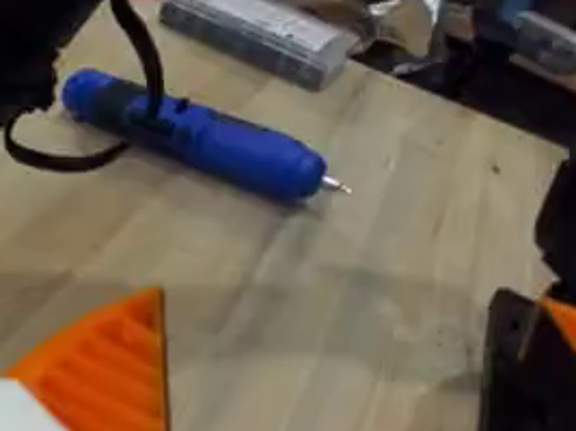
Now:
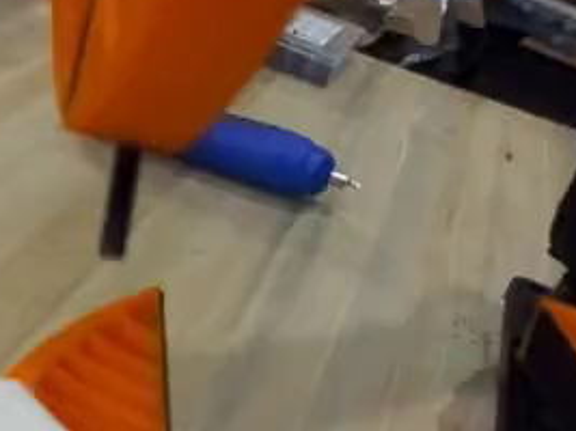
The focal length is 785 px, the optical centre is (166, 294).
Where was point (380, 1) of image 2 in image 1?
[372, 10]
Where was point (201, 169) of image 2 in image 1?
[193, 167]
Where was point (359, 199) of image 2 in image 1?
[348, 205]
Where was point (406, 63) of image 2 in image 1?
[396, 73]
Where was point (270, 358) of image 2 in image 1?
[257, 359]
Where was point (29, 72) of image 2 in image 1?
hidden
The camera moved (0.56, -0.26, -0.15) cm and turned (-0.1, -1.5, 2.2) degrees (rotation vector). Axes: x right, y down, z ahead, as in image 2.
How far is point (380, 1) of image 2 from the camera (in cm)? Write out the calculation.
Match in image 1: (372, 10)
Lens distortion: small
Corrected for the turn = (372, 10) rotated by (0.1, 1.5, -2.2) degrees = (383, -2)
Disparity in x = 383 - 380 = 3 px, too small to triangulate
Estimated depth ~ 158.7 cm
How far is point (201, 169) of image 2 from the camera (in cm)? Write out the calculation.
Match in image 1: (193, 167)
Lens distortion: small
Corrected for the turn = (193, 167) rotated by (0.1, 1.5, -2.2) degrees = (209, 164)
Disparity in x = 209 - 201 = 8 px, too small to triangulate
Estimated depth ~ 59.7 cm
